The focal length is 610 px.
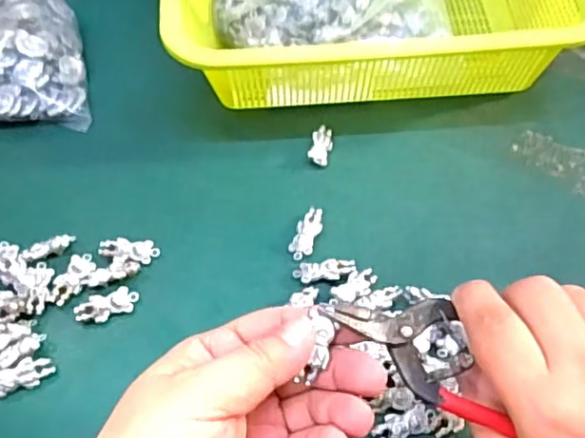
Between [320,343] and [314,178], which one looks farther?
[314,178]

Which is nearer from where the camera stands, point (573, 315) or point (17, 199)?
point (573, 315)

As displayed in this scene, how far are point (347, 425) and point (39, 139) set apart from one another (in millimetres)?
306

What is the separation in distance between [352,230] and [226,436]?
0.603 feet

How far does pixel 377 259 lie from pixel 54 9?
298 millimetres

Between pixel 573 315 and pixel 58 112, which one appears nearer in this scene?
pixel 573 315

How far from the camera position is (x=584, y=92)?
418 mm

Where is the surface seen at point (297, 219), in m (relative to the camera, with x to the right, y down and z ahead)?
(0.003, 0.000, 0.371)

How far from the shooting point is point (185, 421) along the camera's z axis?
0.201 metres

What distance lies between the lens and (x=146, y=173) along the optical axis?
395 mm

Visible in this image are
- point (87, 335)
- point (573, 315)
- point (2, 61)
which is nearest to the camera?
point (573, 315)

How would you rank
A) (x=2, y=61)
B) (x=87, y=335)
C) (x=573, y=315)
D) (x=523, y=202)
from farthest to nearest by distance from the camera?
(x=2, y=61) > (x=523, y=202) > (x=87, y=335) > (x=573, y=315)

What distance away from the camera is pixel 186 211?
37.8 centimetres

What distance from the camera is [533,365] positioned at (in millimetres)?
220

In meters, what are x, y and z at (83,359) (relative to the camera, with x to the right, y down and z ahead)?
(-0.113, 0.076, 0.331)

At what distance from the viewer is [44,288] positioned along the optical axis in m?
0.346

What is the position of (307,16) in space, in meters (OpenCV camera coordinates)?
(0.011, -0.140, 0.427)

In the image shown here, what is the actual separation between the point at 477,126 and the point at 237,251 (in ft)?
0.597

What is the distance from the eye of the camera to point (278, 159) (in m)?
0.397

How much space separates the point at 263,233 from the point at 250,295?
4.0 centimetres

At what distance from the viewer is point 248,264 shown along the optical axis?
36.0cm

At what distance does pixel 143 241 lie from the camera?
0.362 meters

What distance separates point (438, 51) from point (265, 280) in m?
0.183
